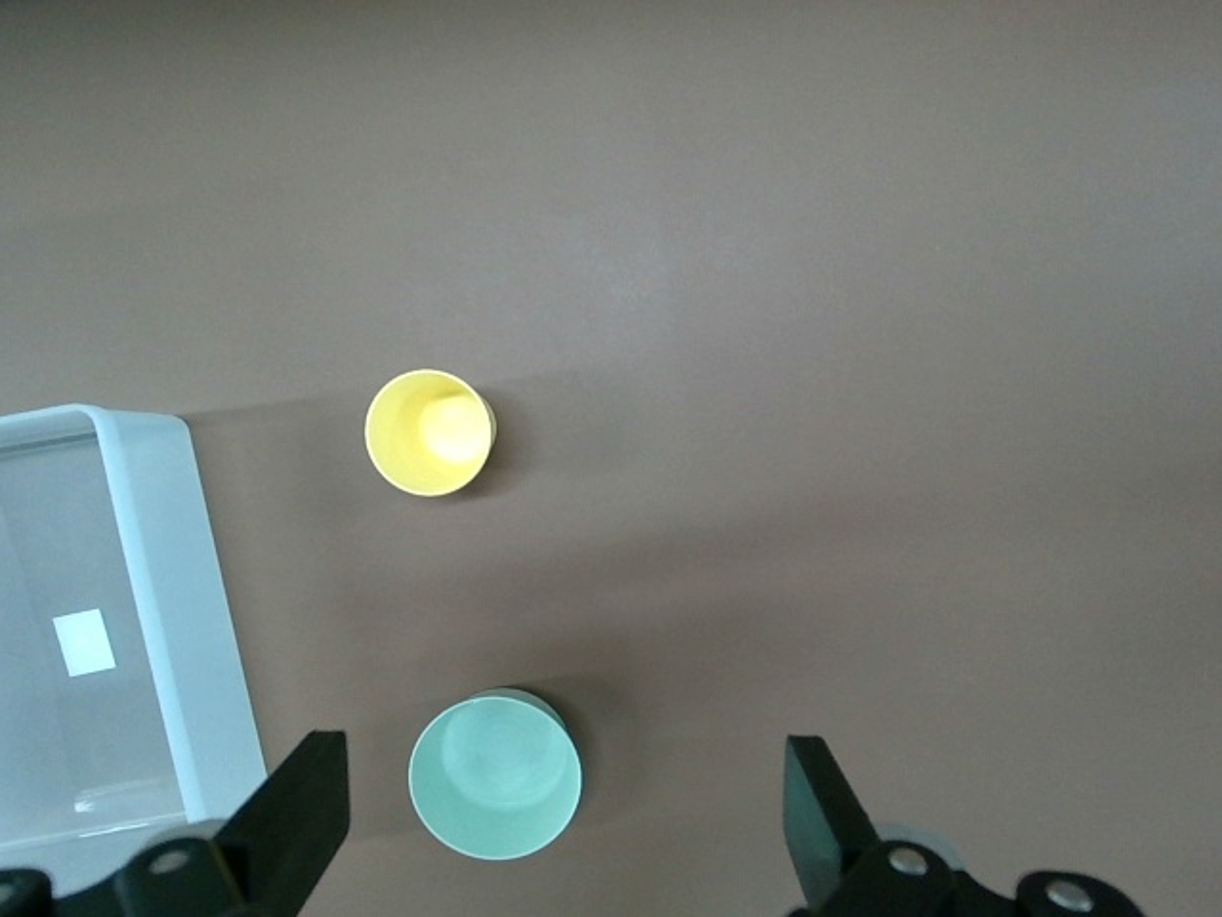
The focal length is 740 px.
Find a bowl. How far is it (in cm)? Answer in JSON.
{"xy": [493, 778], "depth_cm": 55.1}
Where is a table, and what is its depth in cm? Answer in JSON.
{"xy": [860, 285], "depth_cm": 51.2}
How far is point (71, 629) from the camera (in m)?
0.538
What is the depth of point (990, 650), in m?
0.545
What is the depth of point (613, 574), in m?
0.540
